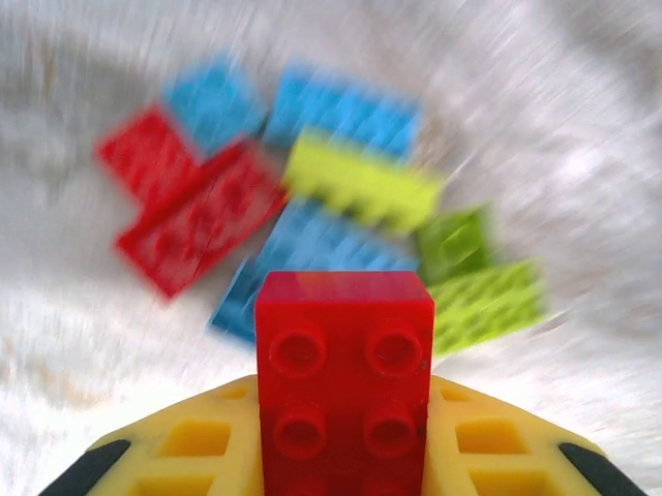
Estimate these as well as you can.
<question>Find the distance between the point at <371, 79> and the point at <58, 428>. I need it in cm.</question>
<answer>20.9 cm</answer>
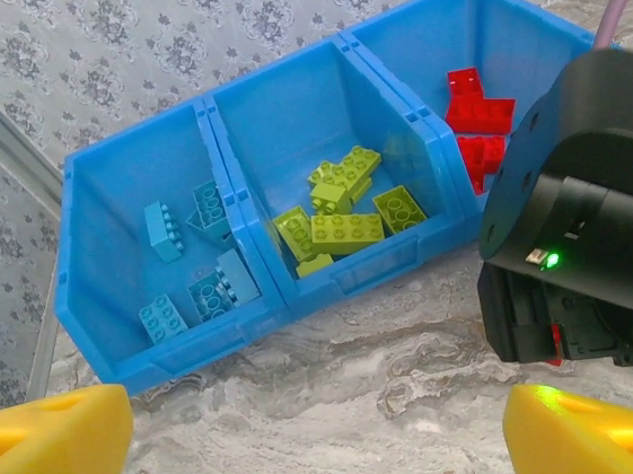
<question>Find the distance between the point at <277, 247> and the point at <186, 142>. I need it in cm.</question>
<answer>19.5 cm</answer>
